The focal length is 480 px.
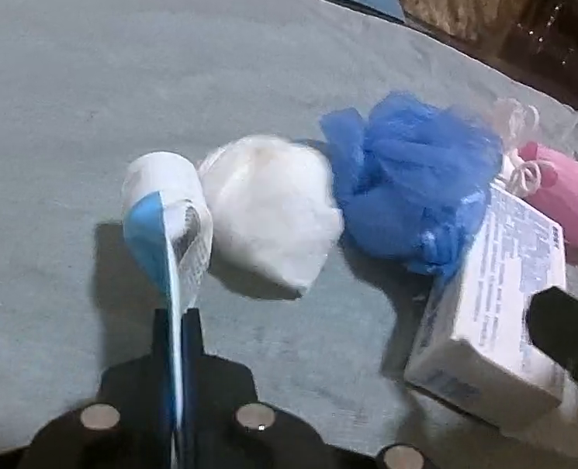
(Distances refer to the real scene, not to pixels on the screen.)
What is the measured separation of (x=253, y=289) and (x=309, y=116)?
0.126 meters

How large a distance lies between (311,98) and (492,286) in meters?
0.165

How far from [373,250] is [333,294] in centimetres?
2.4

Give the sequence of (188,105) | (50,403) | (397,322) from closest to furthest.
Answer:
(50,403)
(397,322)
(188,105)

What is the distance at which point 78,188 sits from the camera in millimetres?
188

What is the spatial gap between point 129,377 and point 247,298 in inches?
3.32

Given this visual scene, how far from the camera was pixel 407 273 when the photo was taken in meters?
0.209

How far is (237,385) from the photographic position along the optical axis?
9.8cm

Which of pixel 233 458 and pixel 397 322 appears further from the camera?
pixel 397 322

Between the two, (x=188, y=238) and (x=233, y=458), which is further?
(x=188, y=238)

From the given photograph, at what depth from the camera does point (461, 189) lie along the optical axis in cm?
18.0

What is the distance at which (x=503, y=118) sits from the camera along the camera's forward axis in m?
0.244

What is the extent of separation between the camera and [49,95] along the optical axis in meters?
0.223

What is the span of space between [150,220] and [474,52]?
7.090 feet

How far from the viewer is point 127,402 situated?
0.087 m

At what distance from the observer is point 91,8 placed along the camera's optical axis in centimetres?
29.6

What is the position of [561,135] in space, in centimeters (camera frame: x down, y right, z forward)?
(-7.8, 23.9, 35.7)

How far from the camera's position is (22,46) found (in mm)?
250

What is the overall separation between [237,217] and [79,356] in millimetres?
72

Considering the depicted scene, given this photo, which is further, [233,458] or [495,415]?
[495,415]

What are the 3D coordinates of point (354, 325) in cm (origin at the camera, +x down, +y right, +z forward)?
(3.5, 2.6, 18.3)

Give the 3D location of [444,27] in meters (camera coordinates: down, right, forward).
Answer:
(-0.935, 0.773, 2.017)

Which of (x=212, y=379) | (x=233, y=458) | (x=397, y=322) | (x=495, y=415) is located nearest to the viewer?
(x=233, y=458)
